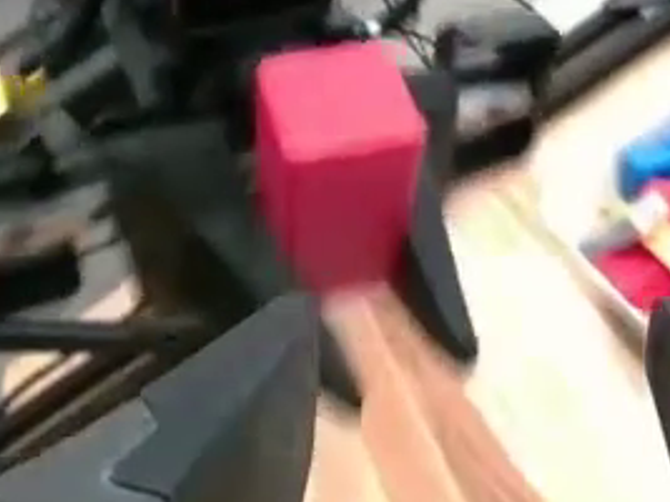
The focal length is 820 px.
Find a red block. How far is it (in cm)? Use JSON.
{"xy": [337, 111], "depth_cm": 17.4}
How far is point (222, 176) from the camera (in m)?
0.200
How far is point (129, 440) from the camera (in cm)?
6.7
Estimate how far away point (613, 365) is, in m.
0.497
